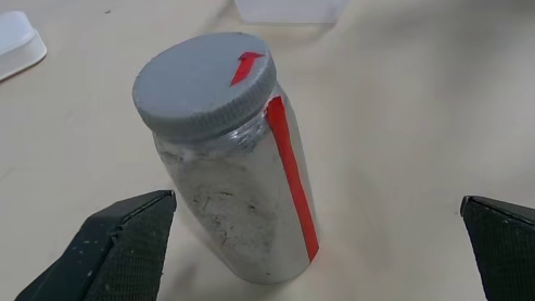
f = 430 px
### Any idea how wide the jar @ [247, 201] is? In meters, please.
0.046

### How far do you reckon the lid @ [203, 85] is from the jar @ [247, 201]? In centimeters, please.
4.3

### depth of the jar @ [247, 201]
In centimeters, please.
14.9

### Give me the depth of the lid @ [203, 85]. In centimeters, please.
13.0

